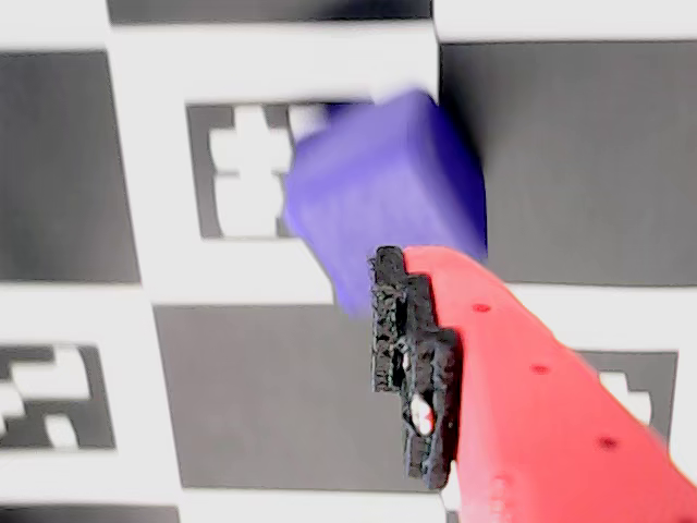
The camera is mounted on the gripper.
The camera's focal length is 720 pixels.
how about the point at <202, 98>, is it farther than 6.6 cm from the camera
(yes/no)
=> yes
